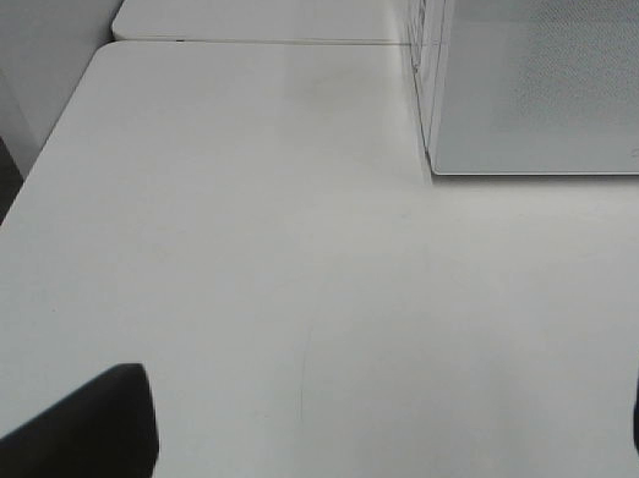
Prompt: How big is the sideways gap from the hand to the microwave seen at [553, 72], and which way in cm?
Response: 12.9 centimetres right

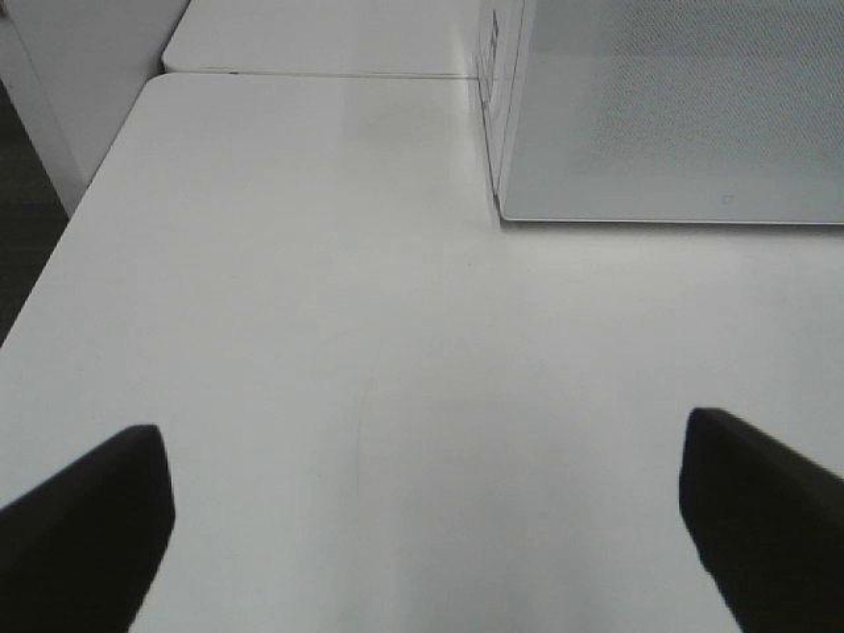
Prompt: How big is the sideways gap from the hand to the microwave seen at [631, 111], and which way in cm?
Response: 14.9 centimetres right

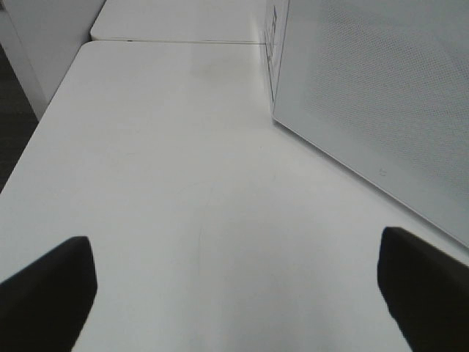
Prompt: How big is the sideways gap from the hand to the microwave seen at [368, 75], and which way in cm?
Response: 13.6 centimetres right

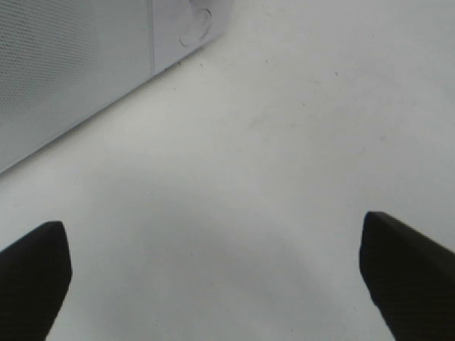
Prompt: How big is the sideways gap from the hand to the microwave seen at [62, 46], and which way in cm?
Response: 9.0 centimetres left

